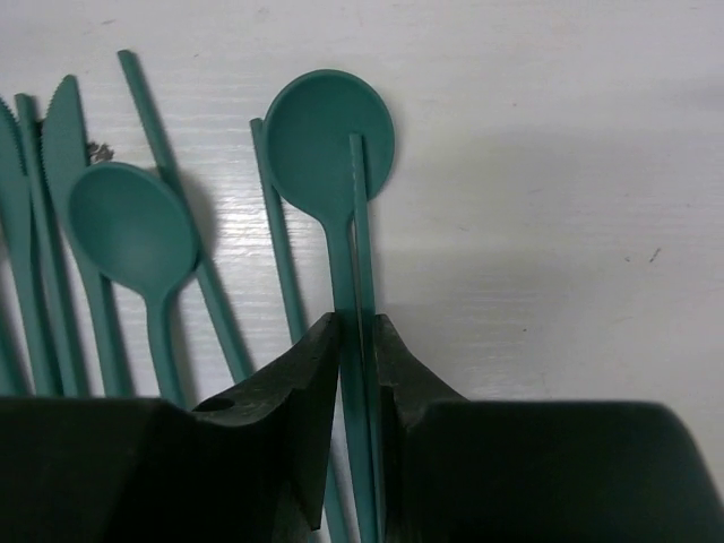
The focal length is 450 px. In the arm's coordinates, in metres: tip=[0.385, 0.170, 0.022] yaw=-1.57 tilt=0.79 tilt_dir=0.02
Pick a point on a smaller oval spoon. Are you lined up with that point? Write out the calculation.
Smaller oval spoon: at (129, 226)
Going straight down, the gripper lands at: (355, 323)
Offset right in the picture: about -0.072 m
Offset up in the picture: about 0.033 m
Picture right, in the arm's axes = (cos(yaw), sin(yaw)) = (cos(-1.57), sin(-1.57)) = (0.001, -1.000)
Picture up, in the arm's axes = (-sin(yaw), cos(yaw)) = (1.000, 0.001)
Move = offset right * picture right + offset up * picture up = -0.072 * (0.001, -1.000) + 0.033 * (1.000, 0.001) = (0.033, 0.072) m
New position = tip + move = (0.385, 0.170) + (0.033, 0.072) = (0.418, 0.242) m
Length of the move = sqrt(0.033^2 + 0.072^2) = 0.079 m
Lined up (within 0.02 m)? 0.079 >= 0.02, so no
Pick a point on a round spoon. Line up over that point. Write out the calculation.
Round spoon: at (332, 136)
Going straight down, the gripper lands at: (355, 323)
Offset right in the picture: about -0.007 m
Offset up in the picture: about 0.062 m
Picture right, in the arm's axes = (cos(yaw), sin(yaw)) = (cos(-1.57), sin(-1.57)) = (0.001, -1.000)
Picture up, in the arm's axes = (-sin(yaw), cos(yaw)) = (1.000, 0.001)
Move = offset right * picture right + offset up * picture up = -0.007 * (0.001, -1.000) + 0.062 * (1.000, 0.001) = (0.062, 0.007) m
New position = tip + move = (0.385, 0.170) + (0.062, 0.007) = (0.447, 0.177) m
Length of the move = sqrt(0.062^2 + 0.007^2) = 0.062 m
Already lined up (within 0.02 m)? 0.062 >= 0.02, so no
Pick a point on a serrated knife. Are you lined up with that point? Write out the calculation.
Serrated knife: at (63, 136)
Going straight down, the gripper lands at: (355, 323)
Offset right in the picture: about -0.097 m
Offset up in the picture: about 0.063 m
Picture right, in the arm's axes = (cos(yaw), sin(yaw)) = (cos(-1.57), sin(-1.57)) = (0.001, -1.000)
Picture up, in the arm's axes = (-sin(yaw), cos(yaw)) = (1.000, 0.001)
Move = offset right * picture right + offset up * picture up = -0.097 * (0.001, -1.000) + 0.063 * (1.000, 0.001) = (0.063, 0.097) m
New position = tip + move = (0.385, 0.170) + (0.063, 0.097) = (0.448, 0.267) m
Length of the move = sqrt(0.063^2 + 0.097^2) = 0.116 m
Lined up (within 0.02 m)? 0.116 >= 0.02, so no
